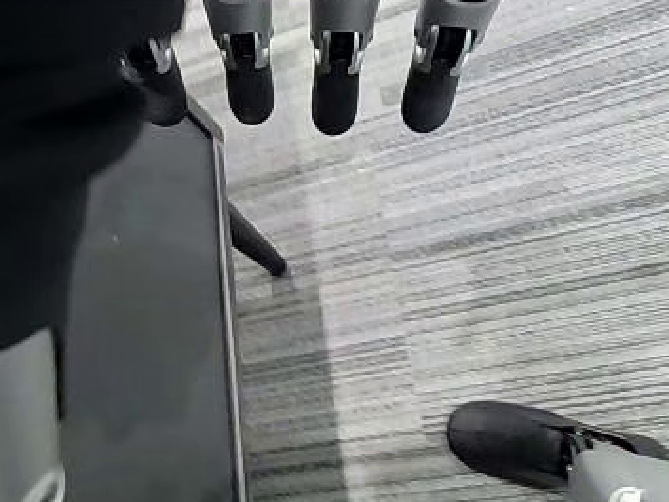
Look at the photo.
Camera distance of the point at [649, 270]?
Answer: I'd estimate 0.58 meters.
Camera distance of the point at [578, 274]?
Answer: I'd estimate 0.60 meters.
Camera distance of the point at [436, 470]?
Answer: I'd estimate 0.58 meters.
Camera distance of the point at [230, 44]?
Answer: I'd estimate 0.16 meters.
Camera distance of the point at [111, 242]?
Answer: I'd estimate 0.31 meters.
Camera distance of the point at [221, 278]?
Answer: I'd estimate 0.43 meters.
